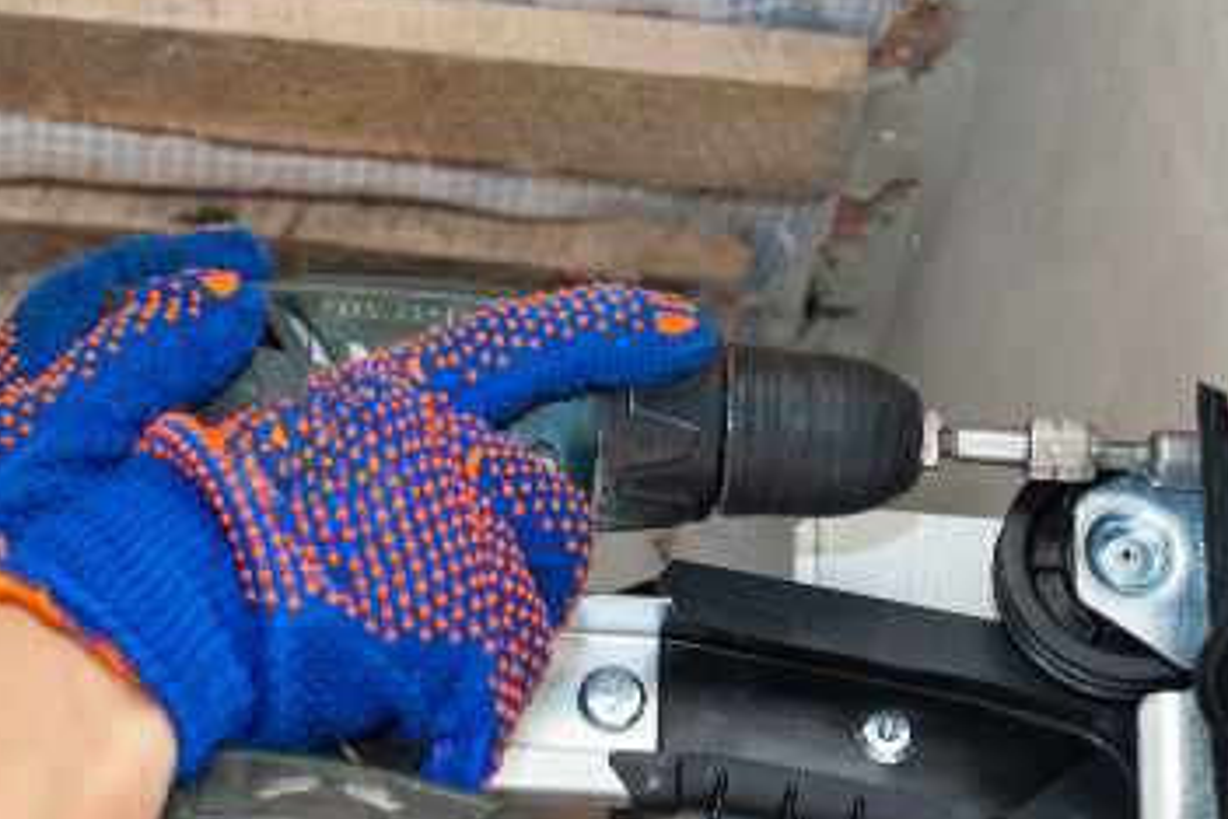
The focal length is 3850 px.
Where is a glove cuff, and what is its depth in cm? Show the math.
Position in the image: (134, 596)
Opposite edges: (33, 523), (253, 694)
Size in the image = √((253 − 33)² + (694 − 523)²) = 279 px
Actual size ≈ 6.2 cm
Depth = focal length × actual size / size in the image = 3850 × 6.2 / 279 = 85.6 cm
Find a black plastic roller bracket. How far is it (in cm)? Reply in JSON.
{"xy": [942, 785], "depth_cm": 102.2}
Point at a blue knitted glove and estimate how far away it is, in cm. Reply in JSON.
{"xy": [348, 540], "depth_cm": 87.1}
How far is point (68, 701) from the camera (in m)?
0.846
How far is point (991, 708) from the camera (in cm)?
102.8
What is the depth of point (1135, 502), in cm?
102.0
